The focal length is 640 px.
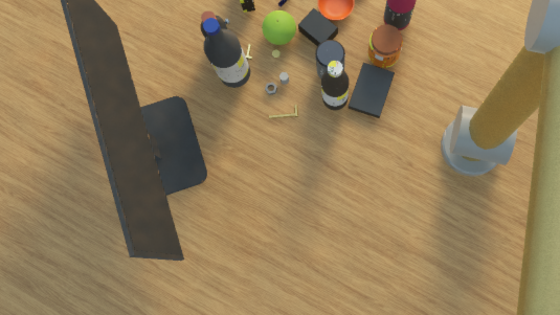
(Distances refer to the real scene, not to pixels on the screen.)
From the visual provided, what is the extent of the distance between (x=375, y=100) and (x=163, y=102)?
19.57 inches

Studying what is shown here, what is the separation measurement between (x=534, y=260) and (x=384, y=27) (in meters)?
0.764

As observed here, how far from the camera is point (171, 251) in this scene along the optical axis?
1.254m

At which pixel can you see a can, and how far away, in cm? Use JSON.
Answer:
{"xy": [328, 54], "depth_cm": 139.4}

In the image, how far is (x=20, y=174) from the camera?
5.029 ft

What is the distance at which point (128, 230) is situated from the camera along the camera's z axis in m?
1.026

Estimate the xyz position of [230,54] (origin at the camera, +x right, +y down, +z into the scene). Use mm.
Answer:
(-102, -214, 1334)

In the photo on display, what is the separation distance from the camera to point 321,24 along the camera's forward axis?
1.491 meters

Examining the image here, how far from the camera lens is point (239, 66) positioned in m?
1.408

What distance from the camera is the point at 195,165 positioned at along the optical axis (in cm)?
149.1

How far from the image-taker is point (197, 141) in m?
1.501

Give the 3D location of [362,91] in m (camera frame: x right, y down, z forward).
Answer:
(0.192, -0.154, 1.474)

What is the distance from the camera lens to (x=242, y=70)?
56.85 inches
